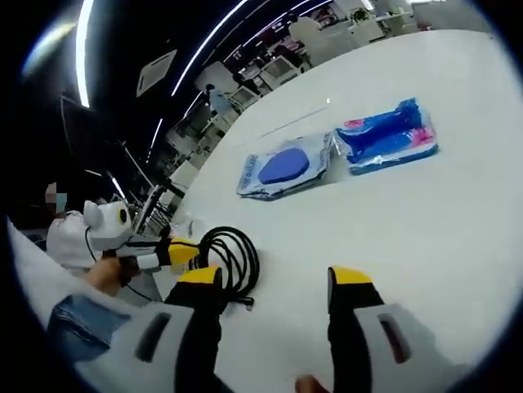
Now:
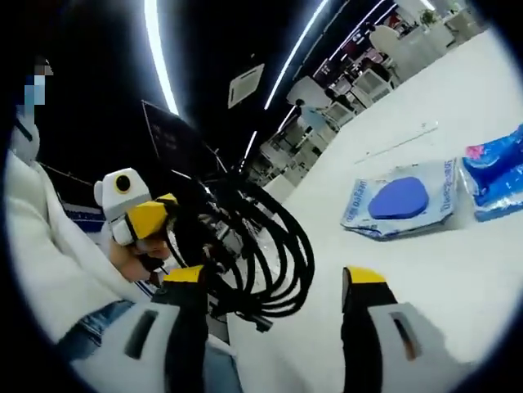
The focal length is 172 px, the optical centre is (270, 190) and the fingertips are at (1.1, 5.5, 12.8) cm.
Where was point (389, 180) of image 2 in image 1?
[277, 152]
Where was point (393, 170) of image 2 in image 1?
[282, 143]
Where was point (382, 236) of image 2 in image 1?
[270, 196]
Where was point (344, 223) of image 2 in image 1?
[239, 191]
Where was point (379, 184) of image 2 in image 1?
[269, 156]
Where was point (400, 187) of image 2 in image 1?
[285, 156]
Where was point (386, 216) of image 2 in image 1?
[273, 180]
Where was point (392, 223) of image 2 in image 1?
[278, 185]
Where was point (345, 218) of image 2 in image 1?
[240, 187]
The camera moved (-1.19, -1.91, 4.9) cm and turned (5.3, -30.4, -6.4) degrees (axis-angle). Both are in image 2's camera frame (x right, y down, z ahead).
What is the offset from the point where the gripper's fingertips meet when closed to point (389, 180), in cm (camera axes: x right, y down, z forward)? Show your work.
Same point in image 1: (277, 152)
Lens distortion: too large to triangulate
Estimated depth ~ 24.5 cm
Right of the camera ~ 20.4 cm
Down from the camera ~ -1.8 cm
From the fingertips = (right, down, depth) - fingertips = (20.4, -1.8, 24.5) - (1.1, 5.5, 12.8) = (19.3, -7.3, 11.7) cm
Is that point where the fingertips would close? no
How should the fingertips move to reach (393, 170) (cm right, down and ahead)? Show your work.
Same point in image 1: (282, 143)
Lens distortion: too large to triangulate
Estimated depth ~ 24.4 cm
Right of the camera ~ 21.5 cm
Down from the camera ~ -3.5 cm
From the fingertips = (right, down, depth) - fingertips = (21.5, -3.5, 24.4) - (1.1, 5.5, 12.8) = (20.4, -9.0, 11.6) cm
Is that point where the fingertips would close? no
